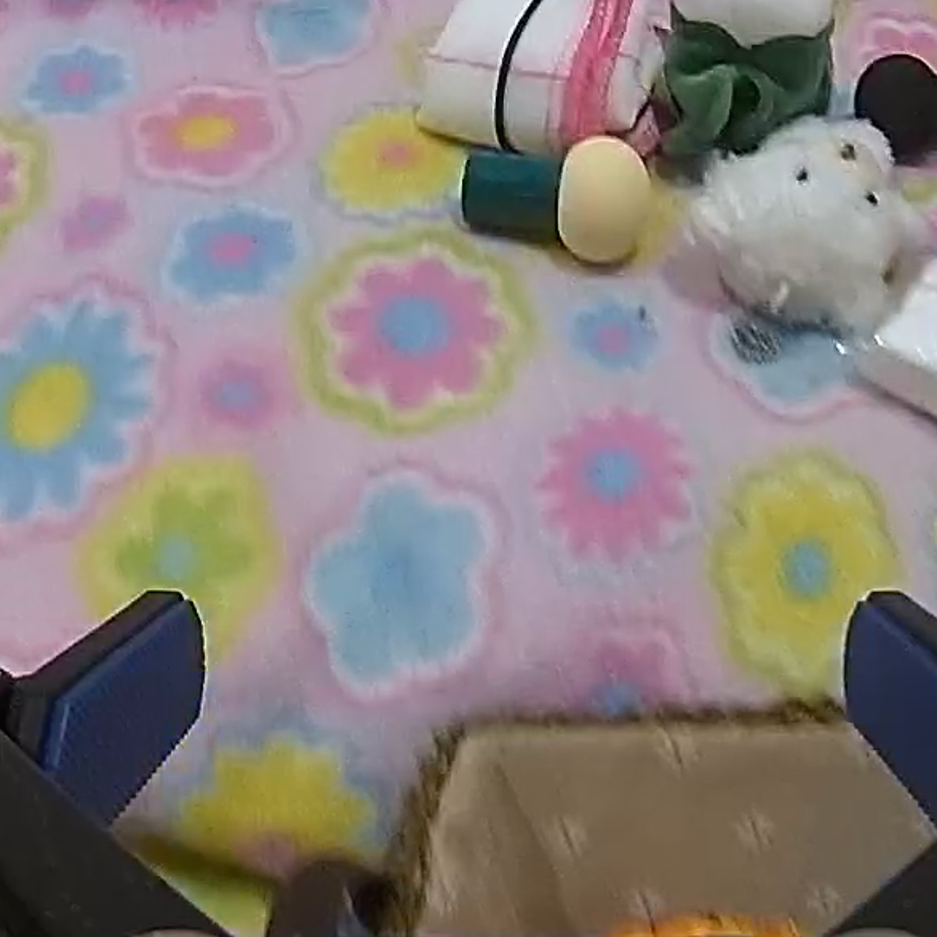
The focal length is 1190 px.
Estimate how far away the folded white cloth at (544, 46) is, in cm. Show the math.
True size ~ 7.6 cm
Opposite edges: (442, 29), (659, 67)
Apparent size = sqrt((659 - 442)**2 + (67 - 29)**2) = 220 px
Distance from the camera = focal length * true size / apparent size = 1190 * 7.6 / 220 = 41.1 cm
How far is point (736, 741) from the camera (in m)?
0.268
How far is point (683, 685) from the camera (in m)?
0.276
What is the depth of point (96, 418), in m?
0.311
